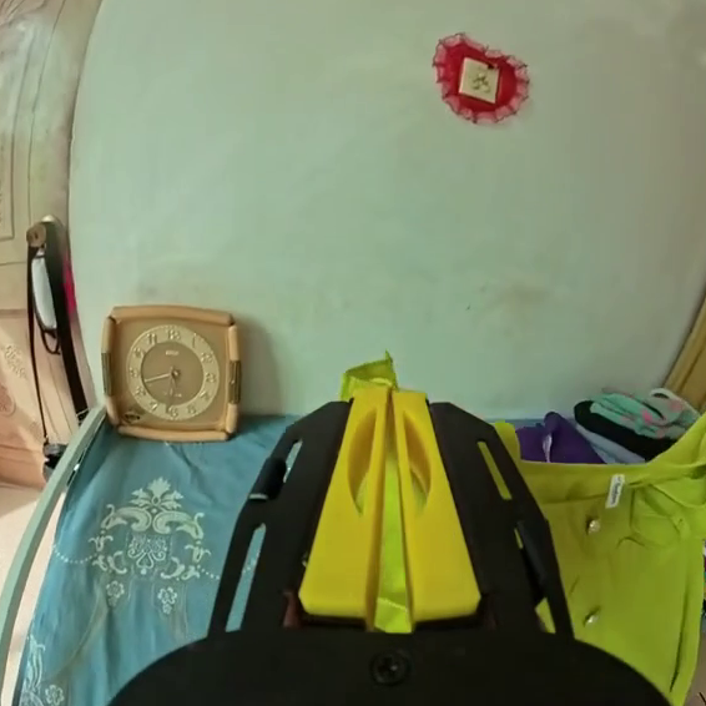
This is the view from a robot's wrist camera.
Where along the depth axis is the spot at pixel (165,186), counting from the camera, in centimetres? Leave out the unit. 72.6
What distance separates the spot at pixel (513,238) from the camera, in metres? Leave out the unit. 0.926
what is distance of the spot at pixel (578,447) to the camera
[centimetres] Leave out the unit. 93.1
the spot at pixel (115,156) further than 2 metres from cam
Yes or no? no
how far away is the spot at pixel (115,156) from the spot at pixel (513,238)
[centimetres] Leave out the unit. 105.8
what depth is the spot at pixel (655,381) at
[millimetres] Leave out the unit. 1328
